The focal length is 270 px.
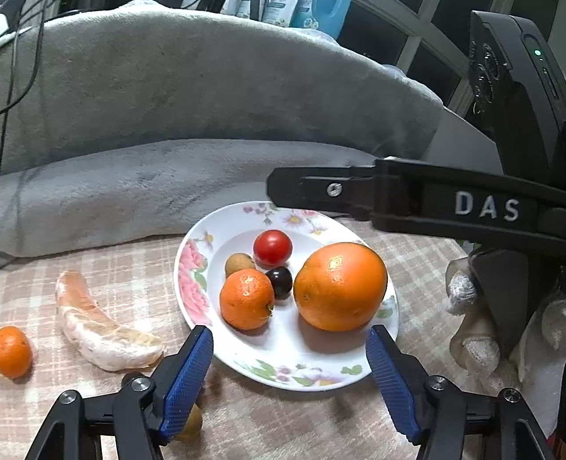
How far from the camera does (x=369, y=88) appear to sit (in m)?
0.29

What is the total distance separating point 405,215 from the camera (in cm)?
7.0

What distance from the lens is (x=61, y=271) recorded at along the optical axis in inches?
6.79

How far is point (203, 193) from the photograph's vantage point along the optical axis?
240 millimetres

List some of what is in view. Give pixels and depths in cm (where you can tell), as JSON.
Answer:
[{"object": "red tomato", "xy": [272, 247], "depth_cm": 22.2}, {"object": "white flowered plate", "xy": [196, 274], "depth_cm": 18.4}, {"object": "checked cloth", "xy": [295, 451], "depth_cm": 12.7}, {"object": "brown longan", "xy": [239, 264]}, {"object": "peeled pomelo segment", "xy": [101, 331], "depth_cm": 13.2}, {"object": "small mandarin", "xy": [246, 299], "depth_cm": 16.3}]

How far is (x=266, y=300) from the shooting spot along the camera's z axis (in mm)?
170

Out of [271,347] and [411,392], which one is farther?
[271,347]

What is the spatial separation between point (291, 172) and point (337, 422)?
0.16 meters

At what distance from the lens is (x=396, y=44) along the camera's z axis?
1.06 m

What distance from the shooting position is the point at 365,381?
0.584 ft

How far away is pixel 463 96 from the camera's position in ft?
4.70

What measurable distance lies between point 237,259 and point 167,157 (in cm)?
11.1

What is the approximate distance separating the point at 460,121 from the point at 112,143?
1.813 ft

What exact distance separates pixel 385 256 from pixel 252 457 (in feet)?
0.84

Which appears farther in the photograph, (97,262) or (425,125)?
(425,125)

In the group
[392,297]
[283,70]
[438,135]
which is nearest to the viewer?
[392,297]

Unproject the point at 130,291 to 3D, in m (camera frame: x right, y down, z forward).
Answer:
(-0.119, 0.045, 0.184)

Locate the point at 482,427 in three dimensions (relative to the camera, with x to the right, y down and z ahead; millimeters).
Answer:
(57, 54, 46)
